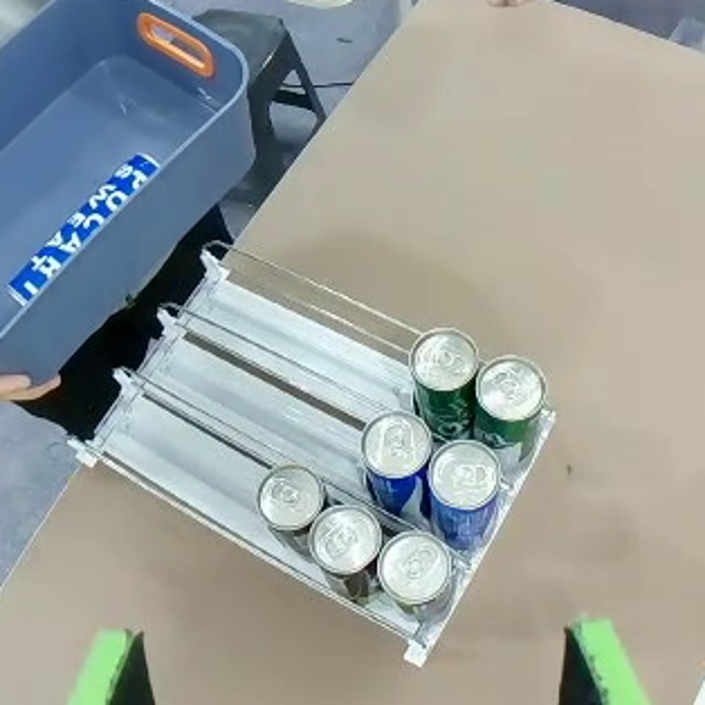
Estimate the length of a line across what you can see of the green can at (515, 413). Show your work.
Real size ≈ 4.4 cm
Edge pixels: (477, 412), (538, 415)
Size in pixels = √((538 - 477)² + (415 - 412)²) = 61 px
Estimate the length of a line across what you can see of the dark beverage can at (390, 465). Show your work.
Real size ≈ 4.3 cm
Edge pixels: (364, 465), (425, 465)
Size in pixels = 425 - 364 = 61 px
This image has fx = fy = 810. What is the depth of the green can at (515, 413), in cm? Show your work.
Distance from the camera = focal length × real size / size in pixels = 810 × 4.4 / 61 = 58.4 cm
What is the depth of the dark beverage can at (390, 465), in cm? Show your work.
Distance from the camera = focal length × real size / size in pixels = 810 × 4.3 / 61 = 57.1 cm
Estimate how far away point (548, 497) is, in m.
0.691
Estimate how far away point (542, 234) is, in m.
0.797
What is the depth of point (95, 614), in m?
0.693
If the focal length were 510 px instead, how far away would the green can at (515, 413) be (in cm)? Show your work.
Distance from the camera = focal length × real size / size in pixels = 510 × 4.4 / 61 = 36.8 cm
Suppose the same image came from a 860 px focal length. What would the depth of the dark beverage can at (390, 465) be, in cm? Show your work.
Distance from the camera = focal length × real size / size in pixels = 860 × 4.3 / 61 = 60.6 cm
